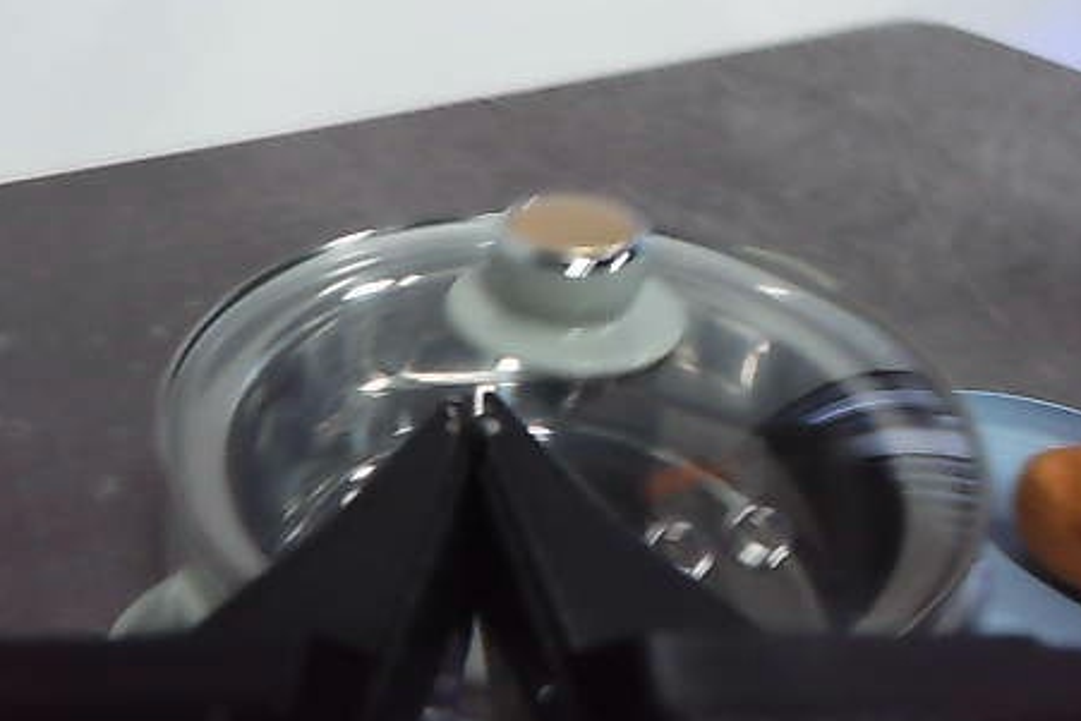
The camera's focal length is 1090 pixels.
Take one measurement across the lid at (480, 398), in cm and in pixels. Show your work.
Physical span: about 25.0 cm
Edges: (168, 376), (971, 433)
Span in pixels = sqrt((971 - 168)^2 + (433 - 376)^2) = 805 px
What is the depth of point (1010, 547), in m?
0.47
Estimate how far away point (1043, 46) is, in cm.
134.5
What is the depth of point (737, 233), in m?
0.73
